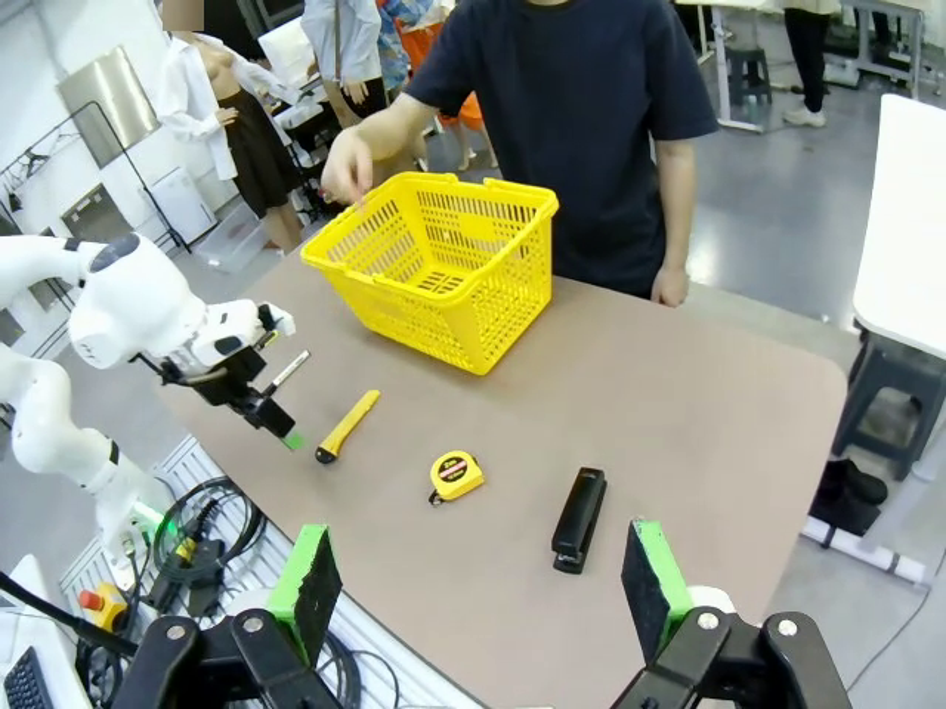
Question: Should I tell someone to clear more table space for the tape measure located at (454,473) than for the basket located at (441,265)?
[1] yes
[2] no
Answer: [2] no

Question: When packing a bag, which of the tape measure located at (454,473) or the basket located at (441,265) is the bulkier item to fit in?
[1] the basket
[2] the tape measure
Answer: [1] the basket

